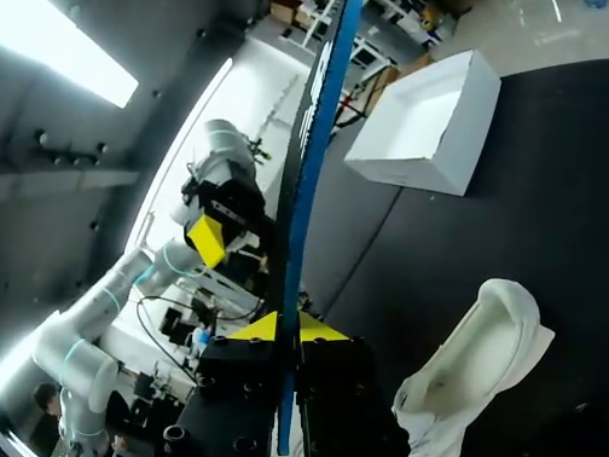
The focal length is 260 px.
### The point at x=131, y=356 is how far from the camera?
4088 millimeters

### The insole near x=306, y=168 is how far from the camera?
83 millimeters

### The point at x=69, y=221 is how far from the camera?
2564 millimeters

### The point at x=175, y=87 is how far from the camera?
3819 millimeters

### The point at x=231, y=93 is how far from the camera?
4337 millimeters

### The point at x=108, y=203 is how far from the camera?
3604 millimeters

